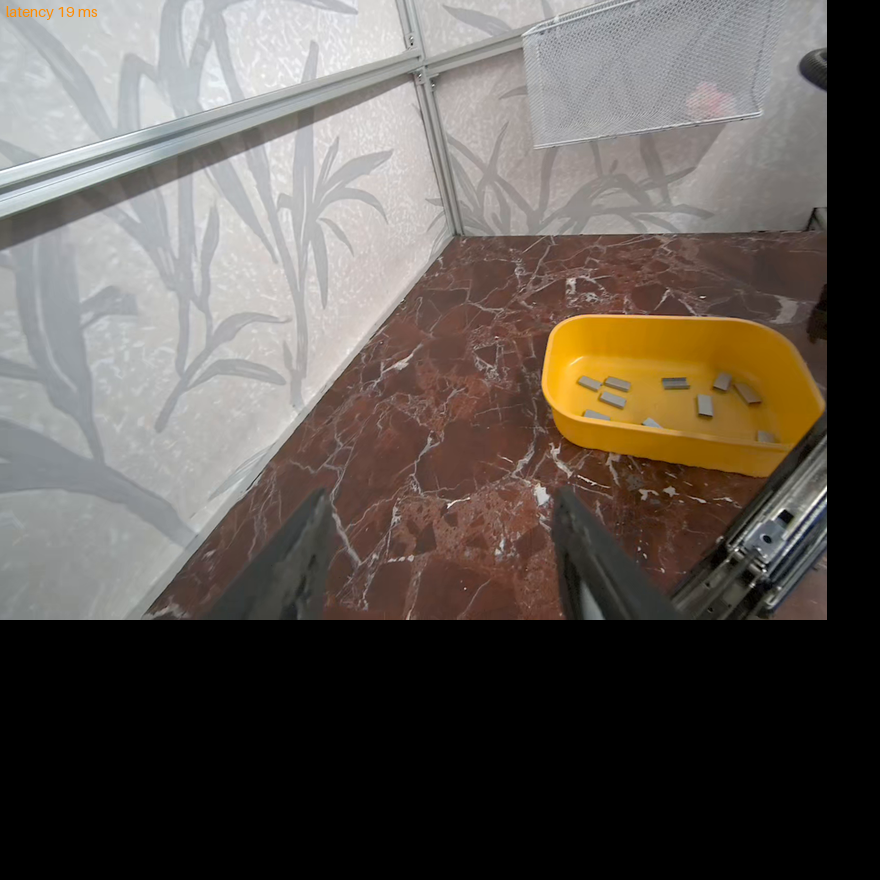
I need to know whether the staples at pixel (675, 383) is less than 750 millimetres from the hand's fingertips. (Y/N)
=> Y
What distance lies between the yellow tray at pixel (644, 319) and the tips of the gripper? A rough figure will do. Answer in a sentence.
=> Measured at the fingertips, my distance to the yellow tray at pixel (644, 319) is 432 millimetres.
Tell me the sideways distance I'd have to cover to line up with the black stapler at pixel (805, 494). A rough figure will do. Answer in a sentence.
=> The side-to-side move that centers the gripper on the black stapler at pixel (805, 494) is 205 millimetres right.
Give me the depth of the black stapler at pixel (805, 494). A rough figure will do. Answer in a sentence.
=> The distance between the camera and the black stapler at pixel (805, 494) comes out to 193 millimetres.
